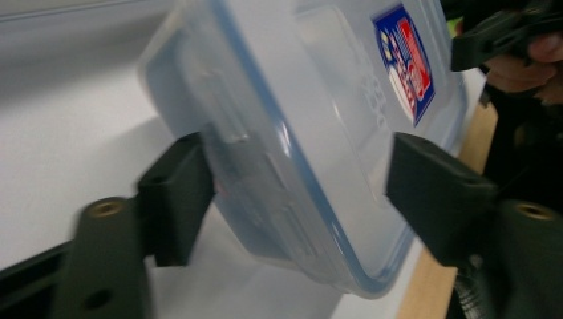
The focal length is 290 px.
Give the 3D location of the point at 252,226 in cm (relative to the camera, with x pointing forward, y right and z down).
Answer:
(10.8, -1.1, 2.5)

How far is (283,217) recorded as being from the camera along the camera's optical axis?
91mm

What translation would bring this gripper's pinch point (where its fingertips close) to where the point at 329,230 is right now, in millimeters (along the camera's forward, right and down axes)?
(-27, 4, 19)

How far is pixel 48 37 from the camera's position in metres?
0.145

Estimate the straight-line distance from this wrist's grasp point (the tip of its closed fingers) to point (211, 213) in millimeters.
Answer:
63

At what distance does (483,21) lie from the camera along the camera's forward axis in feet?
0.618

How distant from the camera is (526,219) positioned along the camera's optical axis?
0.211 feet

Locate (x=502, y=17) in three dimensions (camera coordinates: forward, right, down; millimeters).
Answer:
(185, 143, -92)

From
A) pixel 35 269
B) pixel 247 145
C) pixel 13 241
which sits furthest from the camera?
pixel 13 241

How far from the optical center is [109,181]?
0.130 meters

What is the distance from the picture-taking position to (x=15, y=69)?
0.131 metres

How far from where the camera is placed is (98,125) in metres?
0.138

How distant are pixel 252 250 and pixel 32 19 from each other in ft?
0.521

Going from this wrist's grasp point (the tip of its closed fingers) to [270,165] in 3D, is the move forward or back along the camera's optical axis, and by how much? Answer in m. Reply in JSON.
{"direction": "back", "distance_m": 0.028}

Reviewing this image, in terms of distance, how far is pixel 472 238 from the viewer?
0.249ft

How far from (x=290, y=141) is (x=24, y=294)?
2.64 inches

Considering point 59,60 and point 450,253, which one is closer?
point 450,253

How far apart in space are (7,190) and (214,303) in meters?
0.094

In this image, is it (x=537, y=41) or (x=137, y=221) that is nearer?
(x=137, y=221)

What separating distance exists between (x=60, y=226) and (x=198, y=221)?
68mm

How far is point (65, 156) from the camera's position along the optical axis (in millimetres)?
125

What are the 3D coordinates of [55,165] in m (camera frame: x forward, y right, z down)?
(0.122, -0.097, 0.002)

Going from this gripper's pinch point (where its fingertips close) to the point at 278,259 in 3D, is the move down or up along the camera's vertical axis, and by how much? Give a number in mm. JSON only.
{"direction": "down", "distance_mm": 36}

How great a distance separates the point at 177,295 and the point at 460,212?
112 mm

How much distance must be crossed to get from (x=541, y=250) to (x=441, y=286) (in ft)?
0.609

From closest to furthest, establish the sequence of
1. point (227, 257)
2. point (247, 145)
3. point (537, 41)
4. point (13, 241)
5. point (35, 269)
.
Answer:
1. point (35, 269)
2. point (247, 145)
3. point (13, 241)
4. point (227, 257)
5. point (537, 41)
